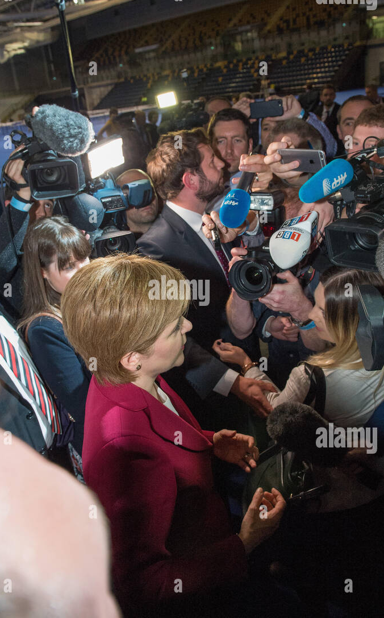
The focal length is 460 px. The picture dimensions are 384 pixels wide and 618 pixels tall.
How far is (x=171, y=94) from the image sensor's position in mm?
4599

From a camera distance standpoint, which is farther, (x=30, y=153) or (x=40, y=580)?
(x=30, y=153)

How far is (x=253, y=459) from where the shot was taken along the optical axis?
1574mm

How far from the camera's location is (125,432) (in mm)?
1102

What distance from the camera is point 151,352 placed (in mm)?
1210

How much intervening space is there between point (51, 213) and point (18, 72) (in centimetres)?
2402

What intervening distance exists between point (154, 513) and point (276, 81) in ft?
55.9

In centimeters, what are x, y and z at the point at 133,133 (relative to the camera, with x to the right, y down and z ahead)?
(-56, -167, 437)

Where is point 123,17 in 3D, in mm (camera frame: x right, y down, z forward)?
(-3046, -12915, 20429)

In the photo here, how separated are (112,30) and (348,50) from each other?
11761mm

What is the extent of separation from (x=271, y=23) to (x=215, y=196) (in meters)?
17.8

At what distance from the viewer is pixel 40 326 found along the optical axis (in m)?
1.58

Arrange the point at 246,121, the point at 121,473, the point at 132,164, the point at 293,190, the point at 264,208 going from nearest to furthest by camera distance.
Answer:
the point at 121,473, the point at 264,208, the point at 293,190, the point at 246,121, the point at 132,164

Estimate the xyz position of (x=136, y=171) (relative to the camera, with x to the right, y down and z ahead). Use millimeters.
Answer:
(-280, -688, 2305)

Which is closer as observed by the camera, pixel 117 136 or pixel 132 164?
pixel 117 136

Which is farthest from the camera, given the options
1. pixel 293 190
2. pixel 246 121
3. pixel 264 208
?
pixel 246 121

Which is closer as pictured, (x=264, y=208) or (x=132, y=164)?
(x=264, y=208)

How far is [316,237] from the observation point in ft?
5.00

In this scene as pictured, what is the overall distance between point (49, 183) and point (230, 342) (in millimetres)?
1010

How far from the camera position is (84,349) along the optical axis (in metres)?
1.21

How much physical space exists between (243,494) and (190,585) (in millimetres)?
491

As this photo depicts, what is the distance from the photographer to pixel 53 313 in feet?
5.37

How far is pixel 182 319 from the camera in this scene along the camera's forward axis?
1.28 meters
